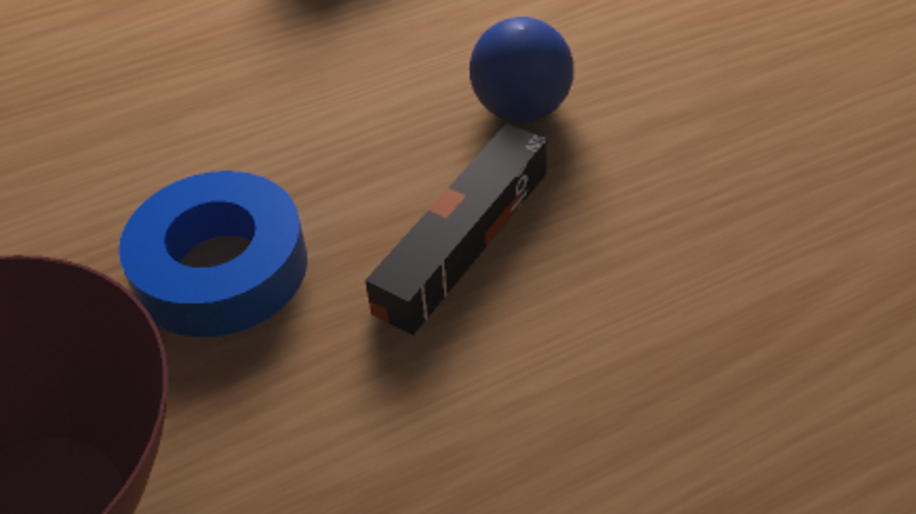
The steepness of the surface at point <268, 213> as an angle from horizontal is 0 degrees.
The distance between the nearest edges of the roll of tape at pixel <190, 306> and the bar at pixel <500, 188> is 30 mm.
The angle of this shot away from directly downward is 41 degrees.
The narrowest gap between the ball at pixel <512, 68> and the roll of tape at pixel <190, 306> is 88 mm.
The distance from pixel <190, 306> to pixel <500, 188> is 117 mm.
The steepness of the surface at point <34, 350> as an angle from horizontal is 65 degrees.
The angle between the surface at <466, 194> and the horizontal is 0 degrees.
